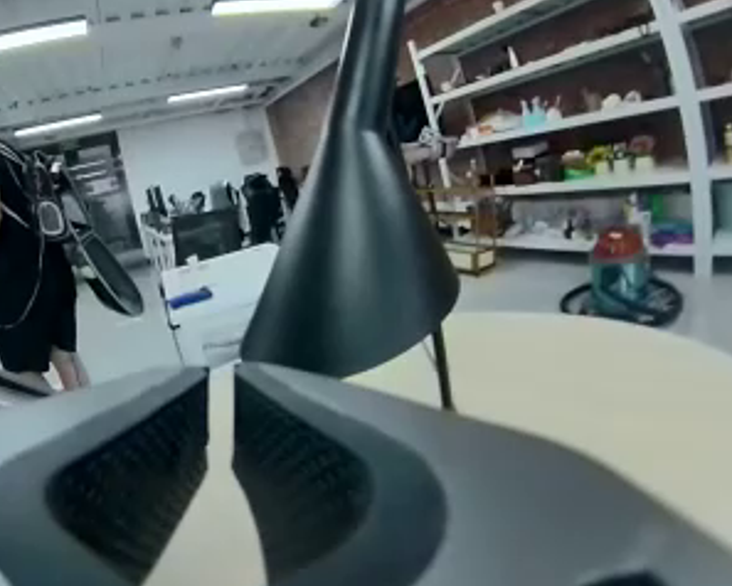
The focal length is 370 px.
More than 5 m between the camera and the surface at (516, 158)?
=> no
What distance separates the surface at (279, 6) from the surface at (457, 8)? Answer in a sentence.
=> The distance of the surface at (279, 6) from the surface at (457, 8) is about 1.75 m.
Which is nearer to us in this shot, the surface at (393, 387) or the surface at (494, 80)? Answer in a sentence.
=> Of the surface at (393, 387) and the surface at (494, 80), the lower depth value goes to the surface at (393, 387).
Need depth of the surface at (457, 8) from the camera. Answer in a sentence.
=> The range from the camera to the surface at (457, 8) is 2.99 m.
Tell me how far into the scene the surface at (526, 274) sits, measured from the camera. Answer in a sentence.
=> Measured from the camera, the surface at (526, 274) is 2.84 m away.
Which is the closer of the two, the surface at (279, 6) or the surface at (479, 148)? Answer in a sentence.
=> Of the surface at (479, 148) and the surface at (279, 6), the one nearer the lens is the surface at (279, 6).
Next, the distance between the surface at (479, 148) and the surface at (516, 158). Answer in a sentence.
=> A straight line from the surface at (479, 148) to the surface at (516, 158) would be 0.49 m long.
